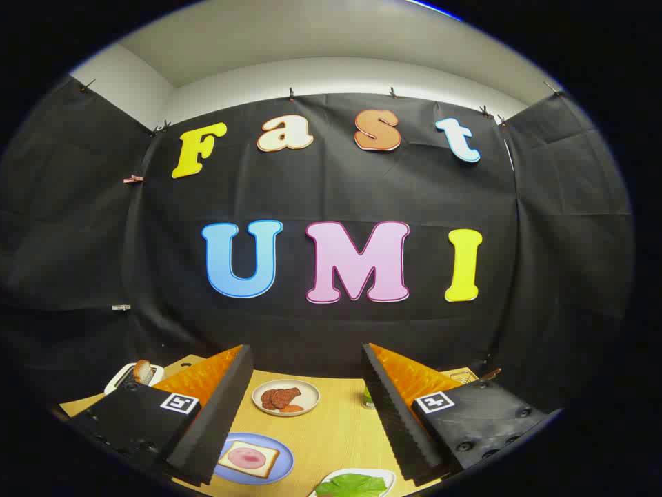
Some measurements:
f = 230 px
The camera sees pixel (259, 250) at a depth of 0.785 meters.
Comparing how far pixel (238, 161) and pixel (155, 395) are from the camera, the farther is pixel (238, 161).
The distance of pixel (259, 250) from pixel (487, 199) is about 0.969 meters.
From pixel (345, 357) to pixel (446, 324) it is 0.411 meters.
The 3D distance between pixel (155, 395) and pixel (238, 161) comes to 0.987 meters.
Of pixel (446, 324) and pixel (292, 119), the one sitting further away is pixel (292, 119).
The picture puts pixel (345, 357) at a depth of 0.736 meters.
